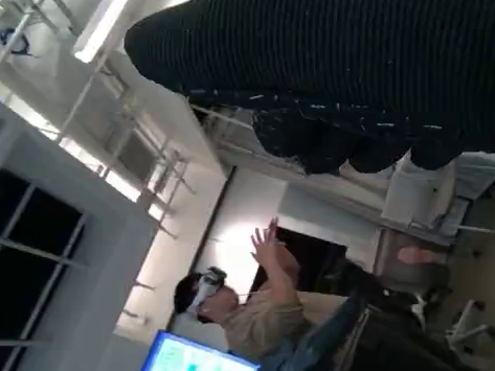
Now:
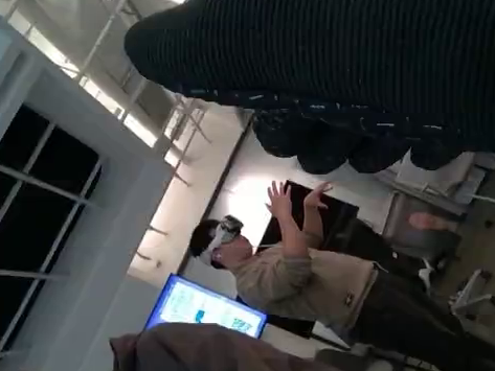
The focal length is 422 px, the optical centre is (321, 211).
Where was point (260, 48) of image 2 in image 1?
moved
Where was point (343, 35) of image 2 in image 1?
moved
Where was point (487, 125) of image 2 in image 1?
on the gripper
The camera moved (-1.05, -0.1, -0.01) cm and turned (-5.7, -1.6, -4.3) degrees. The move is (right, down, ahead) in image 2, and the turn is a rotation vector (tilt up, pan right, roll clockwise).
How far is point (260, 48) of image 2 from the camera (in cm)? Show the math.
Match in image 1: it moved, so can't triangulate
Depth ≈ 9.2 cm
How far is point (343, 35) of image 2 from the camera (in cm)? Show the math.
Match in image 1: it moved, so can't triangulate
Depth ≈ 8.5 cm
